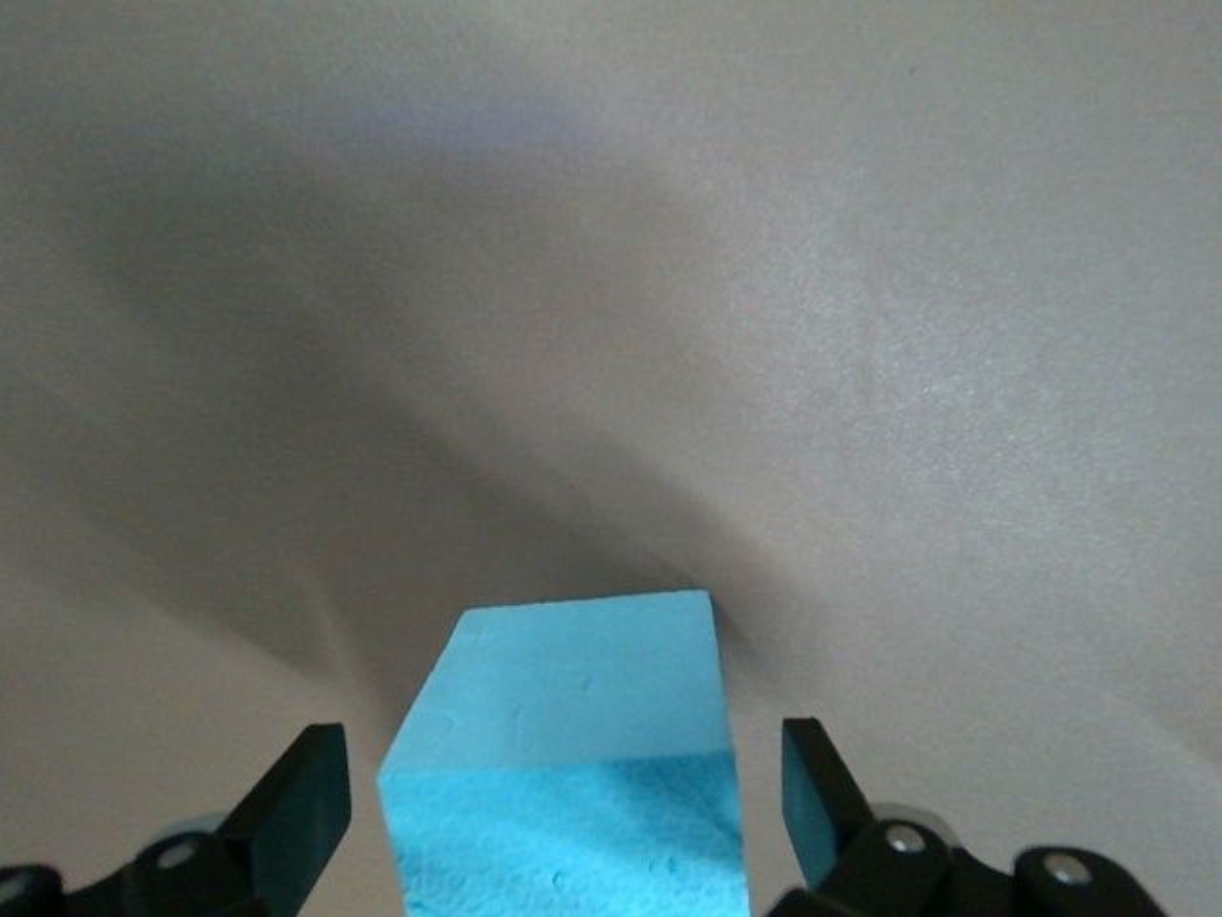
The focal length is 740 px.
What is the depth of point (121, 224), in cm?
15.8
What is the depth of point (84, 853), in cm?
19.9
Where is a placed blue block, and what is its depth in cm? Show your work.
Location: (558, 774)
Endpoints: (380, 782), (730, 752)
Size in pixels = √((730 - 380)² + (782 - 752)²) = 351 px
True size ≈ 5.6 cm
Depth = focal length · true size / size in pixels = 740 · 5.6 / 351 = 11.8 cm
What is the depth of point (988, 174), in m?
0.149
